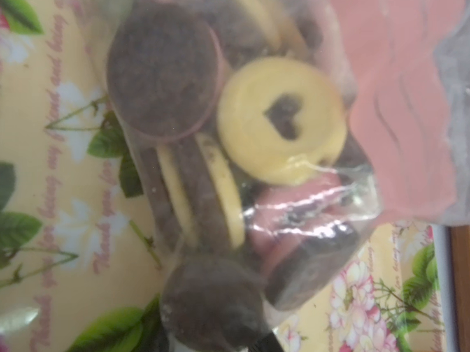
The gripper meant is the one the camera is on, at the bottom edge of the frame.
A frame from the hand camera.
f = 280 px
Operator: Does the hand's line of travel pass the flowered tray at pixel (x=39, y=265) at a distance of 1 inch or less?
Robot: no
